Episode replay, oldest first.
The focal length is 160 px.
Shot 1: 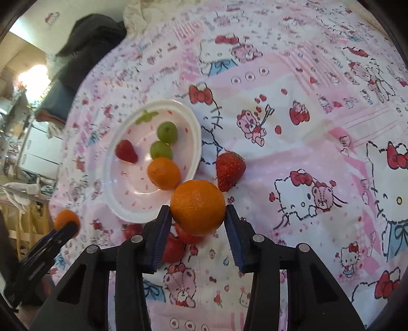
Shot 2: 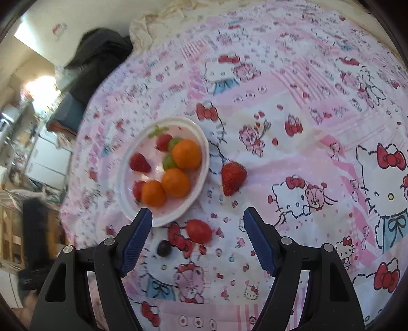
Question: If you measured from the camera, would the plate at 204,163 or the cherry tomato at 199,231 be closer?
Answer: the cherry tomato

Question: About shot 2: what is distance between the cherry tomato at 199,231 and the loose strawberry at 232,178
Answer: about 7.5 centimetres

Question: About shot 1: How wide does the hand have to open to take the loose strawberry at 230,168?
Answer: about 3.0 centimetres

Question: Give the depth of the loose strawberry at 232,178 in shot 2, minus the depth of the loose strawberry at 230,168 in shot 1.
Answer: 2.6 centimetres

